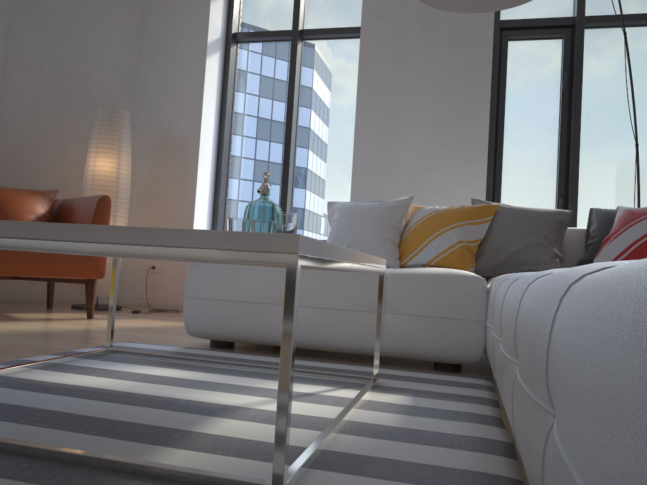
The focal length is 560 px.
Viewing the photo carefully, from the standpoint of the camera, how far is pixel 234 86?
5118 millimetres

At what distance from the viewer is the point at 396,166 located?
167 inches

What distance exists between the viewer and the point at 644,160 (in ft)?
14.0

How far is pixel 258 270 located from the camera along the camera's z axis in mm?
2509

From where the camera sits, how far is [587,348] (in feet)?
1.50

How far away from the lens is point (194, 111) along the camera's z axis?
4681mm

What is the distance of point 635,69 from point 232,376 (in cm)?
404

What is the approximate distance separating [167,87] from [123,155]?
824mm

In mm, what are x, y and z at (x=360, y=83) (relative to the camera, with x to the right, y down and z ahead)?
(287, -1239, 4353)

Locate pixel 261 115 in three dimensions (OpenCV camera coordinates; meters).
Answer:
(-0.55, -1.14, 5.04)

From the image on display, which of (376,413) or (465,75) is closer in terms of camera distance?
(376,413)

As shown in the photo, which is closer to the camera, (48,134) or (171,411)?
(171,411)

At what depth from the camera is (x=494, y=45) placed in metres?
4.46

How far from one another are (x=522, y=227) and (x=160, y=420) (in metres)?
2.18

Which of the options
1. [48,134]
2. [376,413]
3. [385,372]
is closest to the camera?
[376,413]

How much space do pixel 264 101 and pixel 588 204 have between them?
2.85 m

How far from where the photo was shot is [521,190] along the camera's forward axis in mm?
4454

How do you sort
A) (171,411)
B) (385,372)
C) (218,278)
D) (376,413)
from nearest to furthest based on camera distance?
(171,411) → (376,413) → (385,372) → (218,278)

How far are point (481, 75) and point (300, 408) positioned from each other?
3.35m

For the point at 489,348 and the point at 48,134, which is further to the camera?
the point at 48,134

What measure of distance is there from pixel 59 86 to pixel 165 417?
4.00 meters

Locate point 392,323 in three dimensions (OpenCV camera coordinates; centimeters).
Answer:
(29, 34, 234)

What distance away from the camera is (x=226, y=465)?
3.45 feet
